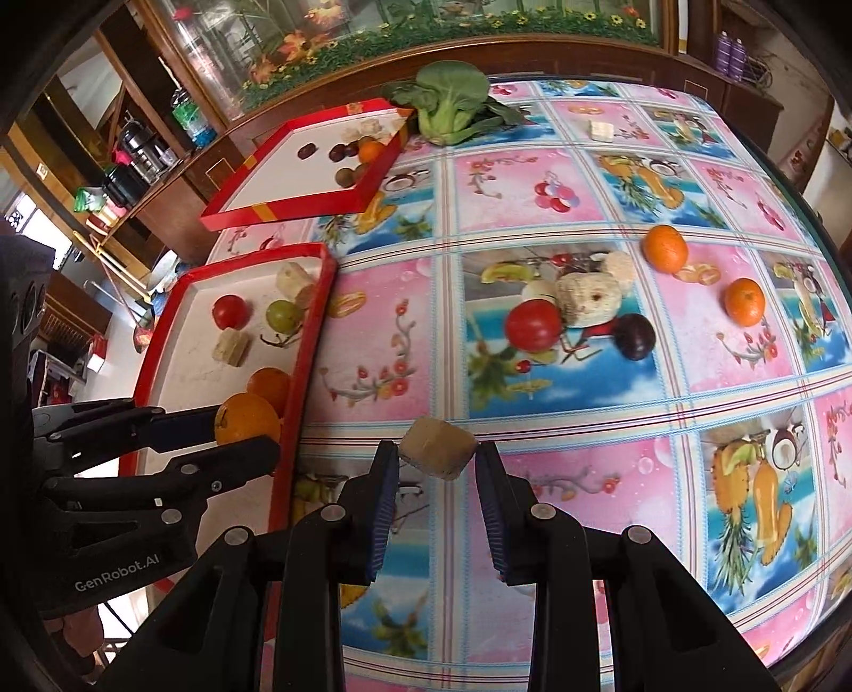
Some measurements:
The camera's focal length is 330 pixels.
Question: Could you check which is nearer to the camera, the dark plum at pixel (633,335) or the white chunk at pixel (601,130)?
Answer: dark plum

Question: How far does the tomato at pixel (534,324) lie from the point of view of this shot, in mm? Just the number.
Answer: 179

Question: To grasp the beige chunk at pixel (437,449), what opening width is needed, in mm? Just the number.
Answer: 25

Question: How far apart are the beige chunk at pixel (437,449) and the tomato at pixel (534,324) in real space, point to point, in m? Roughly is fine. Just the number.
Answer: 0.10

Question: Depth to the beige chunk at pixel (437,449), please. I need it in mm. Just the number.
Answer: 111

